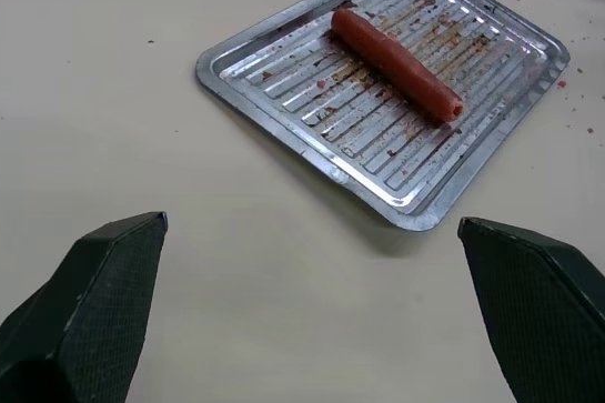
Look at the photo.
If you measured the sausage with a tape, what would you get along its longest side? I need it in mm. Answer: About 96 mm, I think.
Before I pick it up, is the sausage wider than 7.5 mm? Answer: Yes.
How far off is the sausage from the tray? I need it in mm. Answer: Roughly 57 mm in a straight line.
